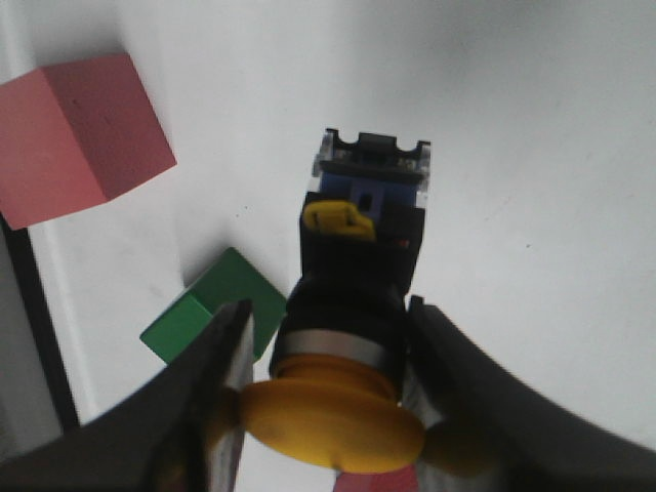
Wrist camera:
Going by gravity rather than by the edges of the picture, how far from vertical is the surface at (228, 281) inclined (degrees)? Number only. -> 0
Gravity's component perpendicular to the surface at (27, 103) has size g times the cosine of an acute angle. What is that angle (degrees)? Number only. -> 1
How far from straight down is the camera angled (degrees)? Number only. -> 31
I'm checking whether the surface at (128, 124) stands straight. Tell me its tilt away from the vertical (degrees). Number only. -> 0
